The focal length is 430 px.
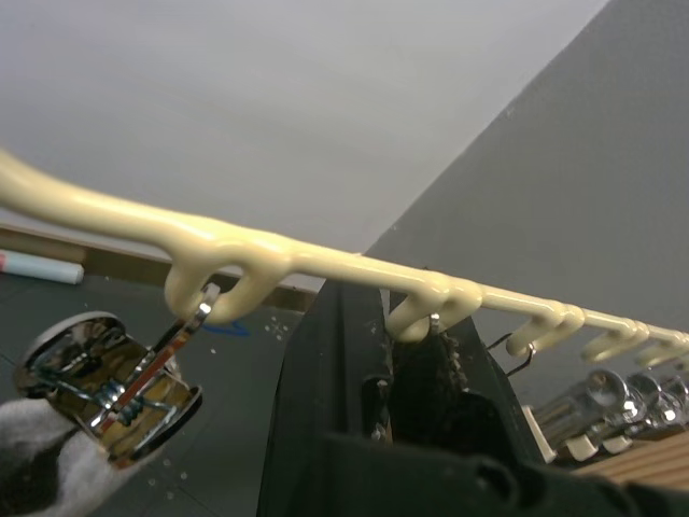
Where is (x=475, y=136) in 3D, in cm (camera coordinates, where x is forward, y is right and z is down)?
(94.1, 28.8, -27.4)

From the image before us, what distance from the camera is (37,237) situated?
0.793 meters

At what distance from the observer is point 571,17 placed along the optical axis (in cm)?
76.6

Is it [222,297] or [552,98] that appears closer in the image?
[222,297]

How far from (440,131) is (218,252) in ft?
2.963

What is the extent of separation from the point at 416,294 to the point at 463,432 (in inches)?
0.88

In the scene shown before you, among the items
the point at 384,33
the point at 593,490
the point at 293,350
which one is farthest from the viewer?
the point at 384,33

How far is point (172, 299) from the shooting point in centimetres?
7.0

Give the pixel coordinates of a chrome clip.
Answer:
[109,388]

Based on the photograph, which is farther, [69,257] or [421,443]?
[69,257]

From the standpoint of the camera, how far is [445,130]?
897mm

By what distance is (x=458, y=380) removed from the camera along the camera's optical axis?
0.063 m

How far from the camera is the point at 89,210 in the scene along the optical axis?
6.3cm

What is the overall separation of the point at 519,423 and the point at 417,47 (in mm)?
778

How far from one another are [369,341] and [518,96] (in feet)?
3.045

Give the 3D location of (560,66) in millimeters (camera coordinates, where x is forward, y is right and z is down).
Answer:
(788, 403, -364)

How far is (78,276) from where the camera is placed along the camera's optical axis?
839 mm

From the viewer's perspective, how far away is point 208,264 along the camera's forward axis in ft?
0.208
